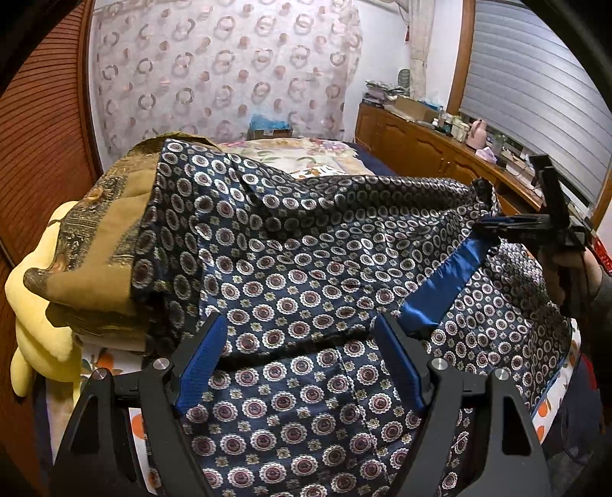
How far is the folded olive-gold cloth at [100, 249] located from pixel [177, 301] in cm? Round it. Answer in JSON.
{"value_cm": 9}

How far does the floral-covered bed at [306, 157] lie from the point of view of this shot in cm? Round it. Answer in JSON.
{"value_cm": 107}

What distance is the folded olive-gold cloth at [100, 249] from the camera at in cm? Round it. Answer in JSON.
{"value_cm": 14}

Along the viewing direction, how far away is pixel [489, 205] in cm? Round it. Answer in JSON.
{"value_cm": 29}

